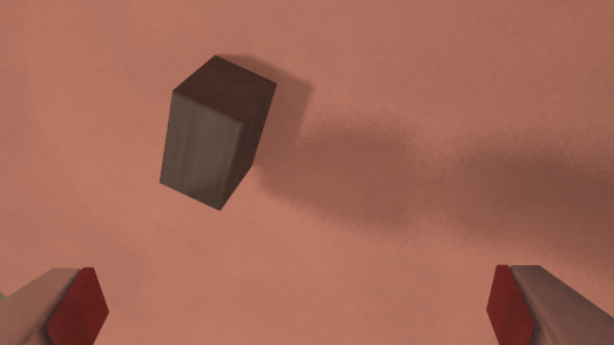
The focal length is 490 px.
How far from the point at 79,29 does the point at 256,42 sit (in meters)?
0.052

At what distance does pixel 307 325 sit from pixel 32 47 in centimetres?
12.7

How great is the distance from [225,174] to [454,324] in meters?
0.090

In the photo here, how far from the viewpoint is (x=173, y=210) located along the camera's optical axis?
0.166m

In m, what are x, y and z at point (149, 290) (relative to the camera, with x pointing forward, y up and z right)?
(0.194, -0.047, -0.062)

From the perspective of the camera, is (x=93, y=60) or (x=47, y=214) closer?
(x=93, y=60)

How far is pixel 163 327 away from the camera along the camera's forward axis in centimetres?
20.0

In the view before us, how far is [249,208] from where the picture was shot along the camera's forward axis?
0.505ft

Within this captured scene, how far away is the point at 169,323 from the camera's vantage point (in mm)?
199

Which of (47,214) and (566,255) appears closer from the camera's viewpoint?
(566,255)

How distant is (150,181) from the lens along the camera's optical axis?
6.33 inches

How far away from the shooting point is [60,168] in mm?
171

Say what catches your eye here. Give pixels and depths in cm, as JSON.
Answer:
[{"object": "block", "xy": [215, 130], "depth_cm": 11.1}, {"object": "plate", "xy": [350, 166], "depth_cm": 13.2}]

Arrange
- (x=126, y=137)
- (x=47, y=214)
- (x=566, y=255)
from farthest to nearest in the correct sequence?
1. (x=47, y=214)
2. (x=126, y=137)
3. (x=566, y=255)

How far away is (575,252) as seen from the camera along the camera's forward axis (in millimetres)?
122

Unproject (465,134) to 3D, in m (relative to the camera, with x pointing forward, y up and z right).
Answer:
(0.116, 0.009, 0.038)

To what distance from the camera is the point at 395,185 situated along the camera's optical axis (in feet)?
0.431

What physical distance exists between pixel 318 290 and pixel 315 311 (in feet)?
0.039
